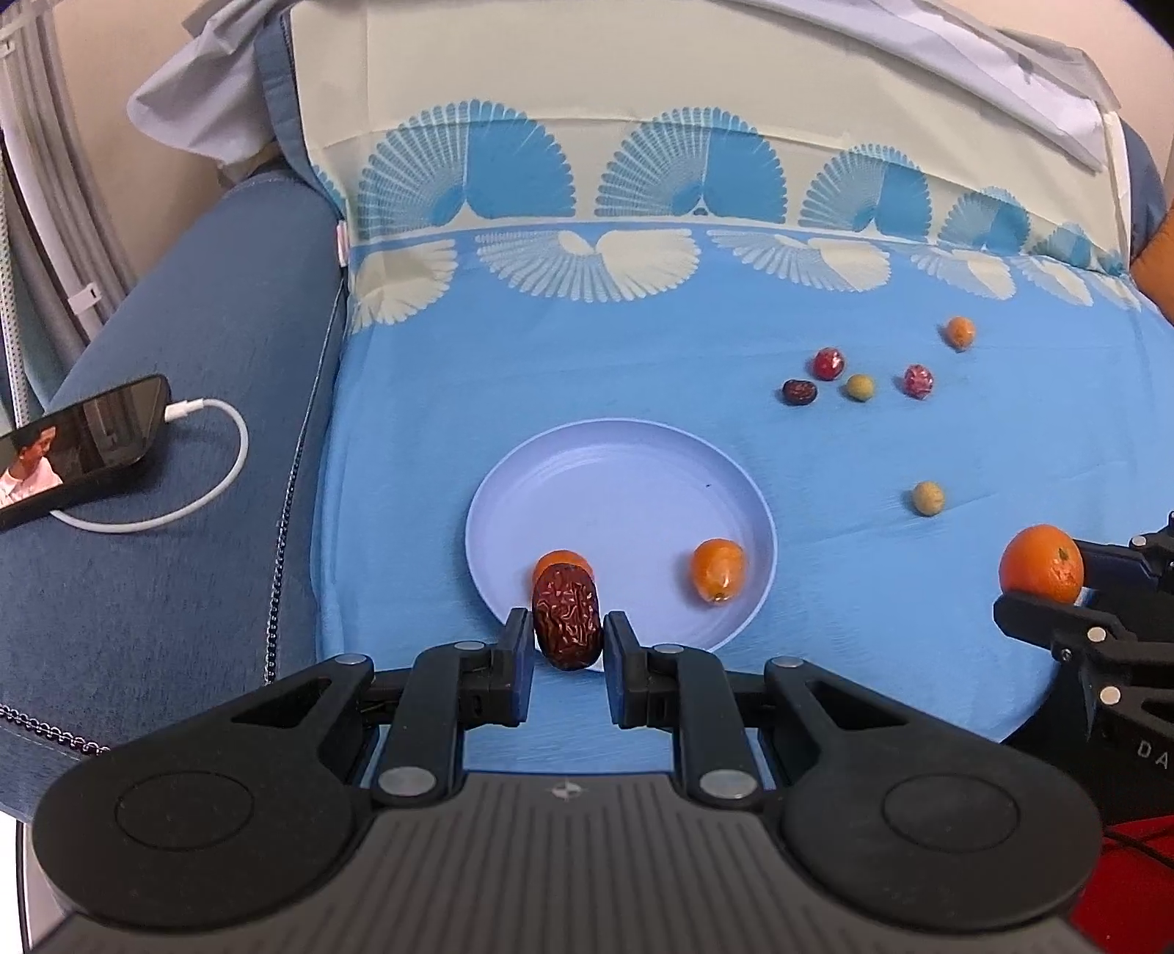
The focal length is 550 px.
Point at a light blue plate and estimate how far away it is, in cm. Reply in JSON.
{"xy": [624, 470], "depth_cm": 39.5}
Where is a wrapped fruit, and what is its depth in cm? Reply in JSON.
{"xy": [717, 571], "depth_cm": 31.4}
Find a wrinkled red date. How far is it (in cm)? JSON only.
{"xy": [565, 615], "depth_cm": 14.6}
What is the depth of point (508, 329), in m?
0.53
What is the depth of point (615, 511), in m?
0.37
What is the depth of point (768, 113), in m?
0.56
